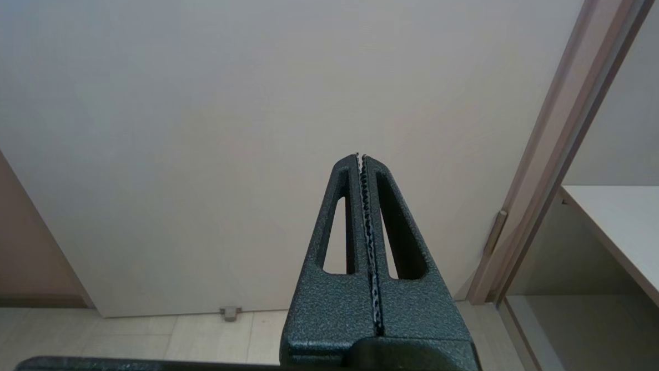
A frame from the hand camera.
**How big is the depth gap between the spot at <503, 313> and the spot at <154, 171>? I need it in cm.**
26.1

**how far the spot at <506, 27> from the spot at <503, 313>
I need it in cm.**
70.8

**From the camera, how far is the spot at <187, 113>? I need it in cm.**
59.1

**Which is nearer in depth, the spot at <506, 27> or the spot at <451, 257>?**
spot at <506, 27>

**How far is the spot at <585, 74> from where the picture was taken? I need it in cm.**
55.9

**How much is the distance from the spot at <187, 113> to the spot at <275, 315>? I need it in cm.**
57.7

